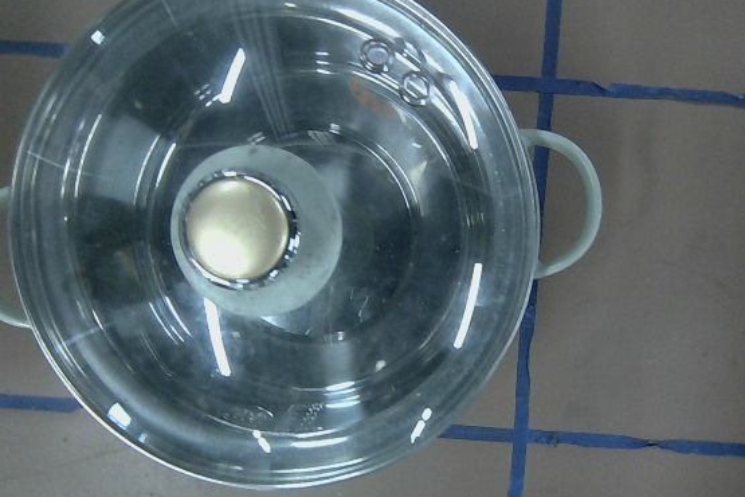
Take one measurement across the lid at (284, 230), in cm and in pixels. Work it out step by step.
Real size ~ 24.2 cm
Endpoints: (12, 230), (536, 230)
Size in the image = 536 - 12 = 524 px
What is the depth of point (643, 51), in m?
0.408
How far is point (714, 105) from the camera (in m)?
0.411
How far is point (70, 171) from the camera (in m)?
0.298
